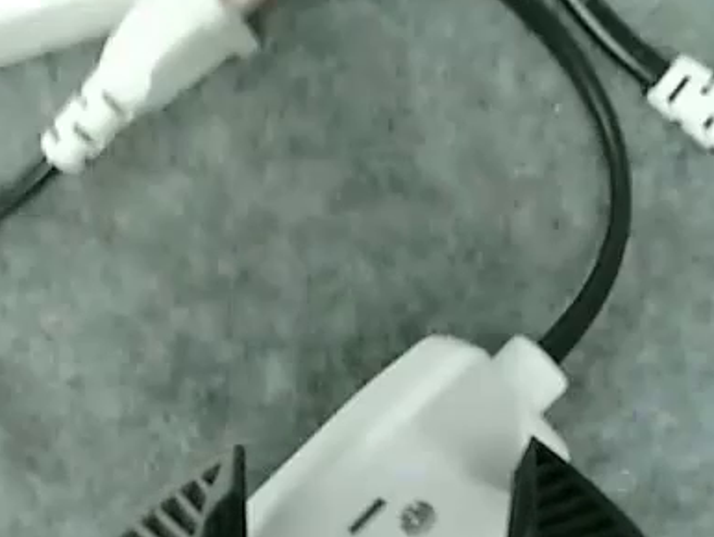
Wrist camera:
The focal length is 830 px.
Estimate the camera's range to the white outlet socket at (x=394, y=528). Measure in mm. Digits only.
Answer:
118
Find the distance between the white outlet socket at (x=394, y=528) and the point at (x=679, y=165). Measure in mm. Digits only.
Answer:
75
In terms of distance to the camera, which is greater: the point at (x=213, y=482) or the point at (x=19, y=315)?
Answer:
point at (x=19, y=315)
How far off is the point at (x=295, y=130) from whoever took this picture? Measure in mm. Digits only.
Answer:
141
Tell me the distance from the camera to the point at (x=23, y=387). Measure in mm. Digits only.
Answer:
140
